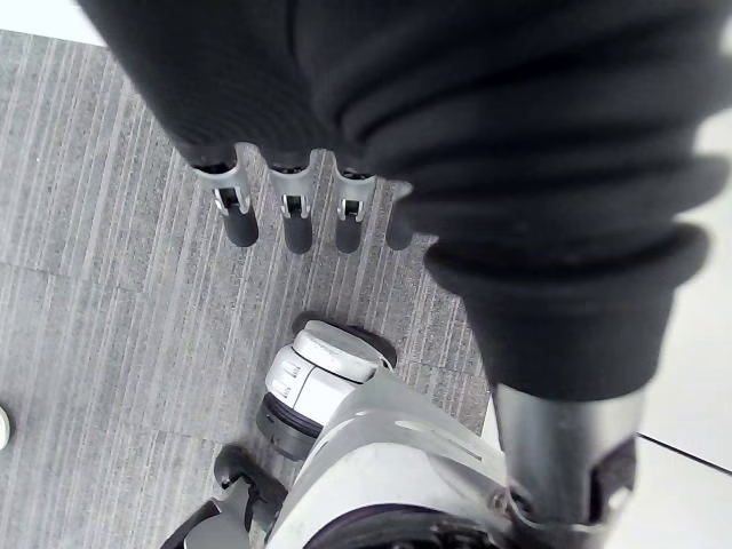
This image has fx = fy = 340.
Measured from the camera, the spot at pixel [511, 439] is 0.08 meters away.
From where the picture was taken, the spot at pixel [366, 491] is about 0.13 meters away.
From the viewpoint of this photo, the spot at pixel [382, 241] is 0.60 meters away.
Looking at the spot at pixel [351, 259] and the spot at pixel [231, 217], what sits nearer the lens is the spot at pixel [231, 217].
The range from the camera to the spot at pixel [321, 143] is 0.07 meters.
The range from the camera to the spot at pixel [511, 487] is 0.09 meters.
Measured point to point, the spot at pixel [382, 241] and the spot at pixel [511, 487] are 0.52 meters apart.
